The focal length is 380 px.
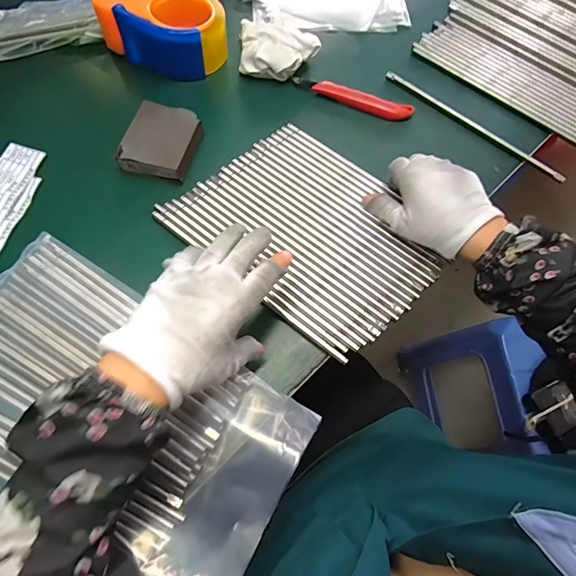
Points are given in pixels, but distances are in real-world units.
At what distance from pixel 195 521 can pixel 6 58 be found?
552mm

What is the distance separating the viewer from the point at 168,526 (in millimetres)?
287

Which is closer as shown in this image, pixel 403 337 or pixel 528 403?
pixel 528 403

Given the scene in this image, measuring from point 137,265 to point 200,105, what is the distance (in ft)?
0.735

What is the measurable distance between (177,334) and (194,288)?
3.8cm

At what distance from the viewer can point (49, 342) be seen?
0.335 meters

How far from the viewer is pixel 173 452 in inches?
11.77

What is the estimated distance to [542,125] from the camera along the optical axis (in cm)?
45.6

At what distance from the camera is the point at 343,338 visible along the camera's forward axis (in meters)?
0.348

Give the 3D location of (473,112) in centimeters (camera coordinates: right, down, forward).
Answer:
(22.3, -21.2, 45.3)

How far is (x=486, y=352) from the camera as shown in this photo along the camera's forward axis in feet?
2.293

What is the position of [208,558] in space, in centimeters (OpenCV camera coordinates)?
(-5.9, 20.1, 28.0)

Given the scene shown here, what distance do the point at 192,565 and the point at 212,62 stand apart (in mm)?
520

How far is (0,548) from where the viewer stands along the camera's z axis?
183 mm

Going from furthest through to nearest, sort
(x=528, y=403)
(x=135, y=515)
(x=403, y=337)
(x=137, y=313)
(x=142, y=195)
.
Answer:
(x=403, y=337) > (x=528, y=403) > (x=142, y=195) > (x=135, y=515) > (x=137, y=313)

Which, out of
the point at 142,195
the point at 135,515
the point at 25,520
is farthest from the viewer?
the point at 142,195

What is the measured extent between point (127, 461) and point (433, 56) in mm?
556

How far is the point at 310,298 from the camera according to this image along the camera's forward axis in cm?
36.0

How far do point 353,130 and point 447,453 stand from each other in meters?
0.358

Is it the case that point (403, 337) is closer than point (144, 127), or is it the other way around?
point (144, 127)

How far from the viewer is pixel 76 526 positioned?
198 millimetres

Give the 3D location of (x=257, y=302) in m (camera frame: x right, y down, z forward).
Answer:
(-0.023, 0.011, 0.284)

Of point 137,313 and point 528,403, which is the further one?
point 528,403
